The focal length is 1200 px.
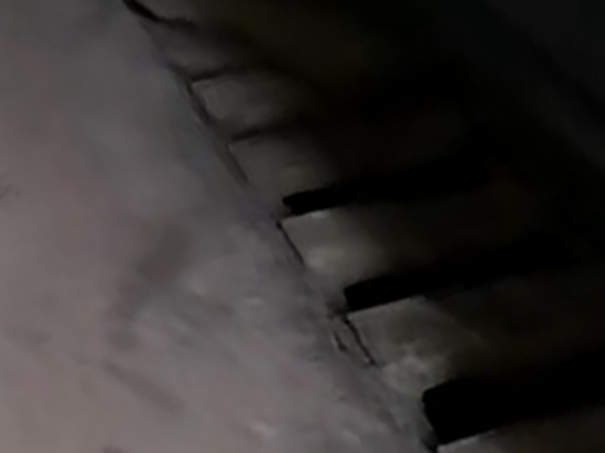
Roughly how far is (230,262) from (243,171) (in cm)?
23.6

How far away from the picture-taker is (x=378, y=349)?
1.362 metres

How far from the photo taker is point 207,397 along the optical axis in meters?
1.251

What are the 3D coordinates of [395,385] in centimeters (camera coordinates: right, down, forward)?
(10.0, 17.2, 134.9)

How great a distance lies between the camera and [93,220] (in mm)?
1665

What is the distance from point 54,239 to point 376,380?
0.549m

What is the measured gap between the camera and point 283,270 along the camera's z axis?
144.3 cm

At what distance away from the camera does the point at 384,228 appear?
61.62 inches

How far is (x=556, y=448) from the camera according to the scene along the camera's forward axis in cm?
127.5

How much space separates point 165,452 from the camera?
3.934ft

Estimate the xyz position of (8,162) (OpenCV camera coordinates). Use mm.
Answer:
(-421, -92, 1695)

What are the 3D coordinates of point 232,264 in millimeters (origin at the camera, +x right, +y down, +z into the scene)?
(-86, 45, 1465)

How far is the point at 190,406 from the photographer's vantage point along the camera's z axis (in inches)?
48.67

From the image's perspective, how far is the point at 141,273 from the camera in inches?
58.04
